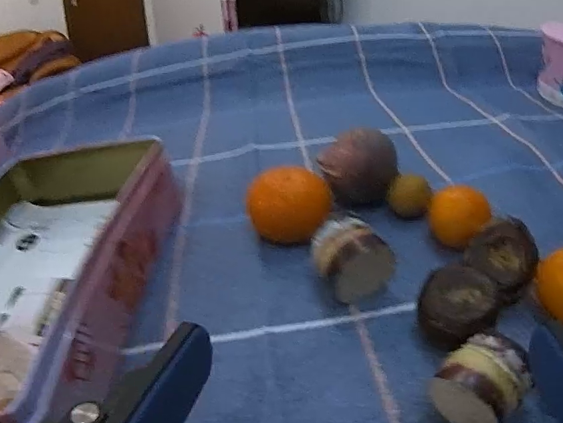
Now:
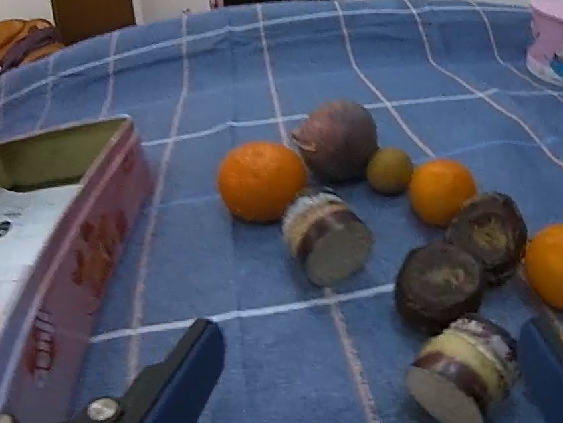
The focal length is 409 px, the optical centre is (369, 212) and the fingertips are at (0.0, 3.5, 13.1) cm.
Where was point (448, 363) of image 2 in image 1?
[467, 374]
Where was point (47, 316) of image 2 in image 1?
[85, 329]
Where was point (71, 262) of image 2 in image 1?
[108, 278]
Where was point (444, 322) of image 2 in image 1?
[463, 338]
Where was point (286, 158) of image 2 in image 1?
[312, 183]
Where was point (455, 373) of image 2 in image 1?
[474, 383]
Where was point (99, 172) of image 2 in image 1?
[133, 192]
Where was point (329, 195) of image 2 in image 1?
[355, 219]
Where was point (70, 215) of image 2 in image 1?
[107, 233]
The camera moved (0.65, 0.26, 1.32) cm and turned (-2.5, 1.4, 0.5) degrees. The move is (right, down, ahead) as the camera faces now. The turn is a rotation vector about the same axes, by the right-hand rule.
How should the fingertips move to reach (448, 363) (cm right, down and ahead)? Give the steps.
Match in image 1: (467, 374)
Lens distortion: too large to triangulate
Depth by eye ~ 11.5 cm
Right of the camera ~ 2.4 cm
Down from the camera ~ 4.5 cm
From the fingertips = (right, down, depth) - fingertips = (2.4, 4.5, 11.5) - (0.0, 3.5, 13.1) = (2.4, 1.0, -1.6) cm
Between the fingers? maybe
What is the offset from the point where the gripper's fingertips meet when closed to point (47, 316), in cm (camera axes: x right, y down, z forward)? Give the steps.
Match in image 1: (85, 329)
Lens distortion: too large to triangulate
Depth by eye ~ 11.8 cm
Right of the camera ~ -12.5 cm
Down from the camera ~ 4.0 cm
From the fingertips = (right, down, depth) - fingertips = (-12.5, 4.0, 11.8) - (0.0, 3.5, 13.1) = (-12.5, 0.5, -1.3) cm
Between the fingers? no
